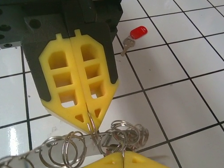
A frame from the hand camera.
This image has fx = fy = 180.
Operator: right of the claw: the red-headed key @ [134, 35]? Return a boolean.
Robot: true
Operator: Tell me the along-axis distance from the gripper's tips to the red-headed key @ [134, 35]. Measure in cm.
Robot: Roughly 34.6 cm ahead of the tips.
